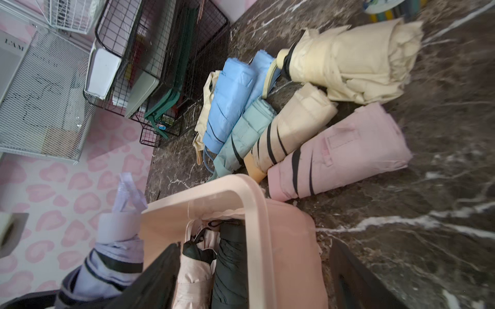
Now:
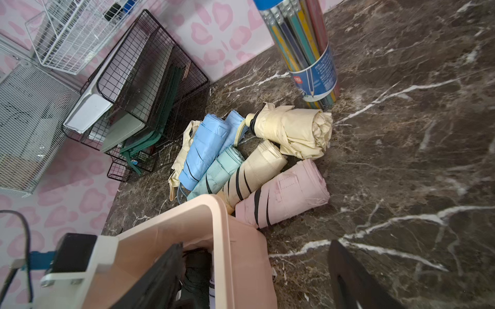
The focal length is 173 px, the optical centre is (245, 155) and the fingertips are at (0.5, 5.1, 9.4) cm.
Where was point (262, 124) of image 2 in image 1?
[301, 61]
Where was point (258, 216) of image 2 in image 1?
[298, 184]
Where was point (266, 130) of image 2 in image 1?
[307, 69]
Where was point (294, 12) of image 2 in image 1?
out of view
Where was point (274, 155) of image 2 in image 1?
[320, 102]
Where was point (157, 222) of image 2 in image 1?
[183, 200]
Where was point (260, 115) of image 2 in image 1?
[297, 48]
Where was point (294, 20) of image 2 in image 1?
out of view
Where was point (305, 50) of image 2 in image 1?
out of view
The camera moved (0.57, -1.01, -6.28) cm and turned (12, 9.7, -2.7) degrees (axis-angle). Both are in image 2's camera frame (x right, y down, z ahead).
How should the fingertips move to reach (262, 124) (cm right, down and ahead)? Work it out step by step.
Match in image 1: (301, 61)
Lens distortion: small, but non-square pixels can throw off triangulation
Depth ≈ 32.6 cm
Right of the camera ≈ 3.2 cm
Down from the camera ≈ -5.3 cm
From the fingertips = (right, down, depth) − fingertips = (3.2, -5.3, 32.6) − (0.5, 5.1, 9.4) = (2.7, -10.4, 23.2) cm
Between the fingers? no
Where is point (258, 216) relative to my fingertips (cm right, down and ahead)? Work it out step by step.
Match in image 1: (298, 184)
Lens distortion: small
Corrected for the turn = (298, 184) rotated by (-12, -9.7, 2.7) degrees = (267, 223)
Disparity in x = 267 − 258 = 9 px, too small to triangulate
Depth ≈ 27.0 cm
Right of the camera ≈ 2.1 cm
Down from the camera ≈ 9.0 cm
From the fingertips = (right, down, depth) − fingertips = (2.1, 9.0, 27.0) − (0.5, 5.1, 9.4) = (1.6, 3.9, 17.6) cm
Between the fingers? no
